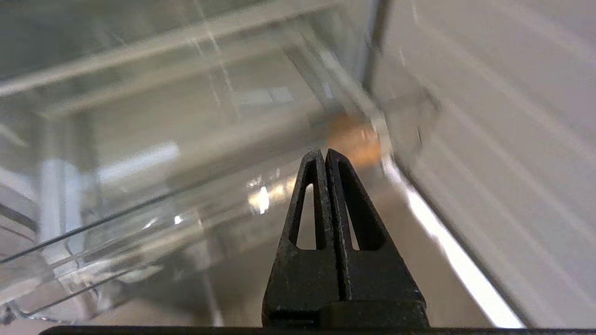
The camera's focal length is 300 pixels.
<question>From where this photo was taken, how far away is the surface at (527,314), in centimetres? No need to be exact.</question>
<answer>approx. 29 cm</answer>
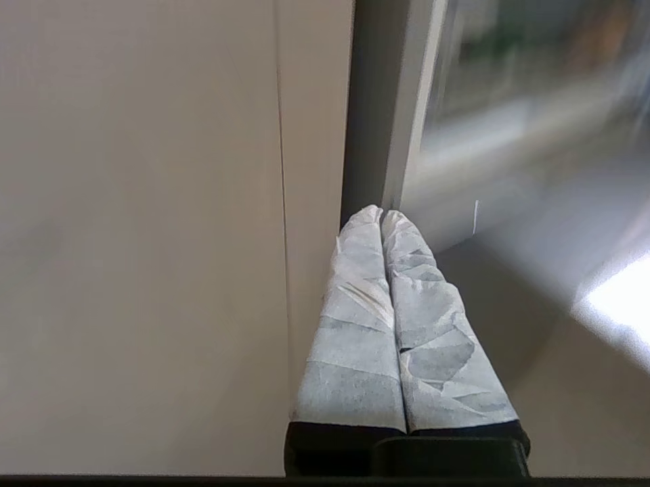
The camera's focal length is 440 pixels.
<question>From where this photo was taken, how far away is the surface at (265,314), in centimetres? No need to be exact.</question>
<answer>approx. 54 cm</answer>
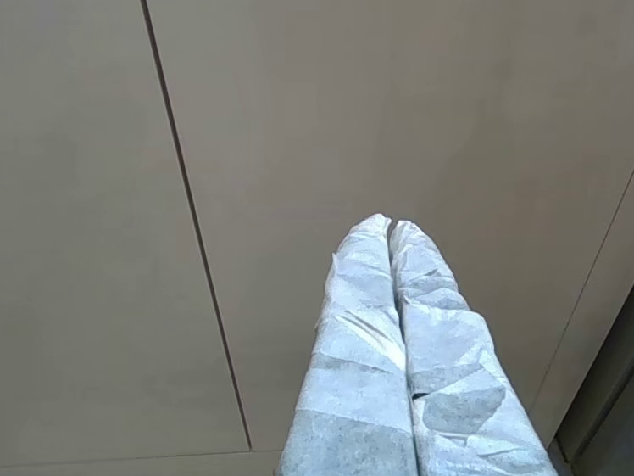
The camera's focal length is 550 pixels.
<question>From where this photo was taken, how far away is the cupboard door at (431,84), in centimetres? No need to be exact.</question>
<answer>approx. 42 cm</answer>
